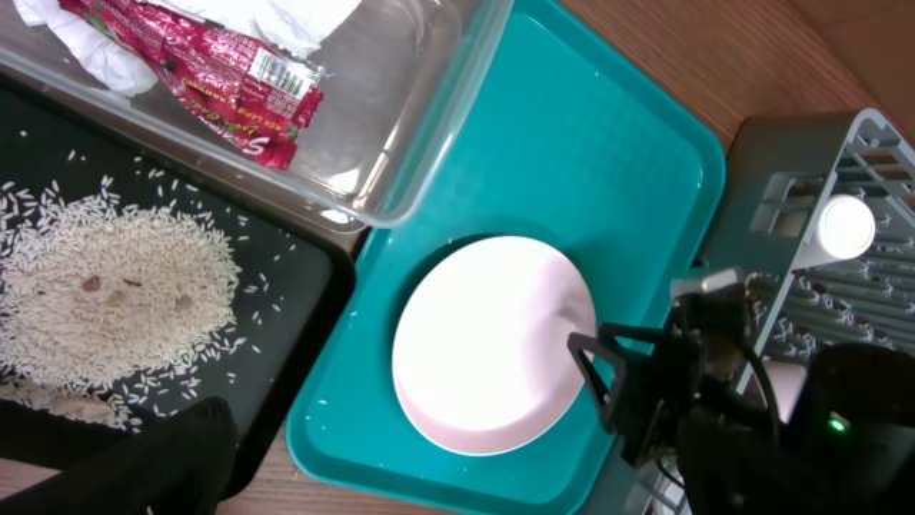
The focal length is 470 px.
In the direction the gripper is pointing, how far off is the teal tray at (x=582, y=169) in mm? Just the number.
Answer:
334
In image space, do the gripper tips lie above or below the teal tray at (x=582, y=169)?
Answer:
below
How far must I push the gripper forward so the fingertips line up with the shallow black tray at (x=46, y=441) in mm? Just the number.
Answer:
136
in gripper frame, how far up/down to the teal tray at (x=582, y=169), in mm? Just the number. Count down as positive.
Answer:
38
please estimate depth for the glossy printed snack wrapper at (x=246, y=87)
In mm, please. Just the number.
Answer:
271
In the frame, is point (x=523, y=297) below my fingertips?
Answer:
no
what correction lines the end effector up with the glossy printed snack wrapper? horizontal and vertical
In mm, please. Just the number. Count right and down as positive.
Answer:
(-125, -43)
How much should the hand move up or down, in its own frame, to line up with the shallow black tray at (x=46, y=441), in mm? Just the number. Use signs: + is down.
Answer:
156
